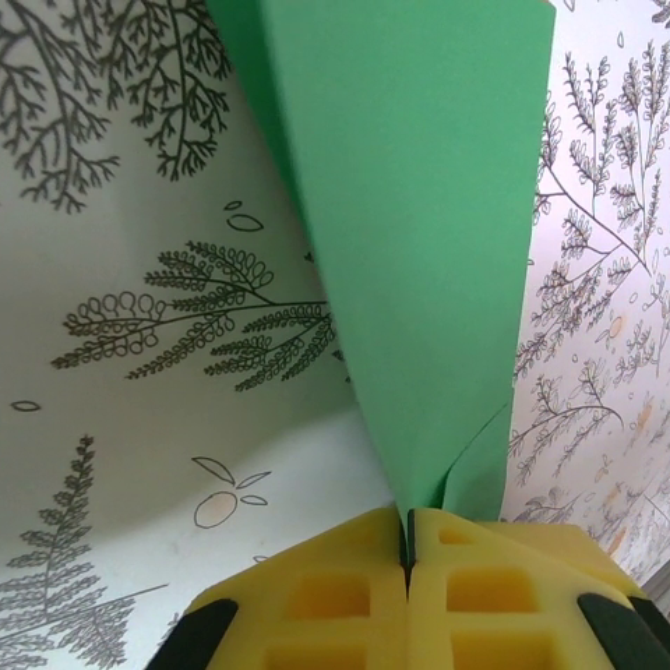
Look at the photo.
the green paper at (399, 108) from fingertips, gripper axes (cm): left: 0; up: 7; forward: 3
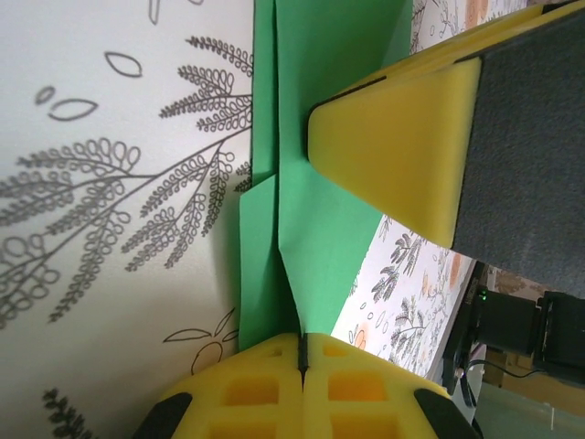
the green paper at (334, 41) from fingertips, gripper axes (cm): right: 1; up: 7; forward: 4
